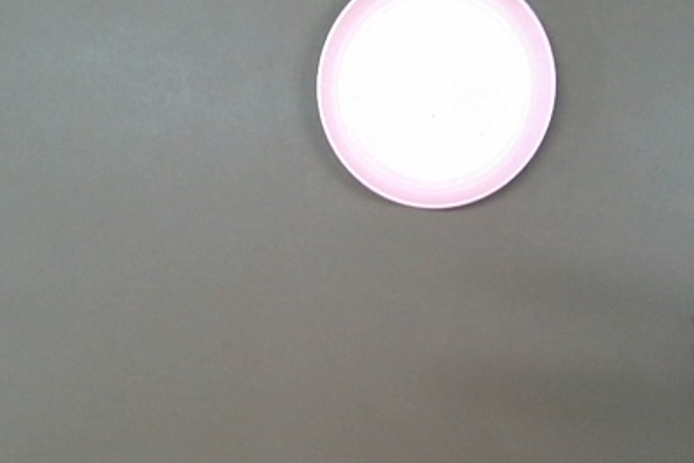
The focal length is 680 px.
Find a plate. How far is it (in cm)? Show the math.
Location: (436, 70)
Edges: (351, 1), (519, 169)
Size in pixels = √((519 − 351)² + (169 − 1)²) = 238 px
Physical size ≈ 19.9 cm
Distance from the camera = focal length × physical size / size in pixels = 680 × 19.9 / 238 = 56.9 cm
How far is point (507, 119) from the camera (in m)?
0.582
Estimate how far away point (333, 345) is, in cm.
63.1
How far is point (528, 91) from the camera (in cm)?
57.4
